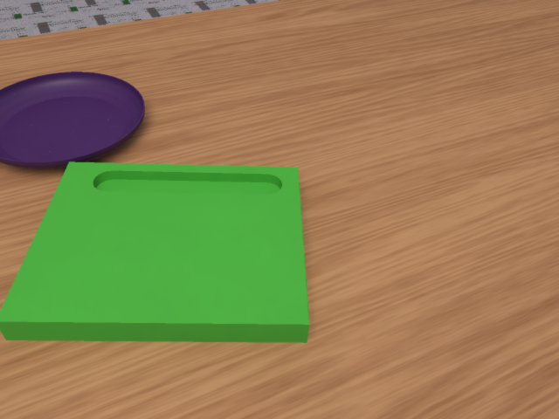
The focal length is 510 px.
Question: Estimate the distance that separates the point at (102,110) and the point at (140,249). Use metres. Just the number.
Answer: 0.194

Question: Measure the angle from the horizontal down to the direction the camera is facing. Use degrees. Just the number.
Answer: 43

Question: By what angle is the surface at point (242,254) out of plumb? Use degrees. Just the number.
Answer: 90

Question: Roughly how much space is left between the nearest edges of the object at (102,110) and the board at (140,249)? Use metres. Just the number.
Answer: 0.004

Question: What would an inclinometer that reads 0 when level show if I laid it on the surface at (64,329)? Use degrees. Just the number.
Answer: 90

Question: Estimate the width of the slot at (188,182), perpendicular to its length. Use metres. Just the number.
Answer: 0.023

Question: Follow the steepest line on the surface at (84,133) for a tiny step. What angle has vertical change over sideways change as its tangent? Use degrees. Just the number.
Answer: 0

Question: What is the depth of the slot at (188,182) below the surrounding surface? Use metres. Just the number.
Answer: 0.008

